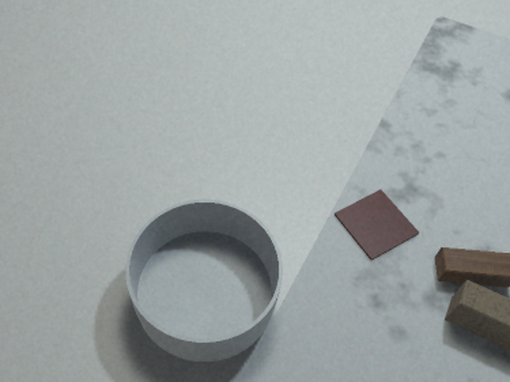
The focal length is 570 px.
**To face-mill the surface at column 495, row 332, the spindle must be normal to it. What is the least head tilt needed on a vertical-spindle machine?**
90 deg.

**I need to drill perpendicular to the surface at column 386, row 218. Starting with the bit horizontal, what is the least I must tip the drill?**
90 deg.

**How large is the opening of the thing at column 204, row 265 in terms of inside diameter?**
0.101m.

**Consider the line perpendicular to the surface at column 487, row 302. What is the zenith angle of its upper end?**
0 deg.

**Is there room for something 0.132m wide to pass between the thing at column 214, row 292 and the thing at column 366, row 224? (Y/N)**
N.

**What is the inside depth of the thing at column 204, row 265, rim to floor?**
0.041m.

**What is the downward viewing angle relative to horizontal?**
56 deg.

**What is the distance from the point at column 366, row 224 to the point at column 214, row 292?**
0.134m.

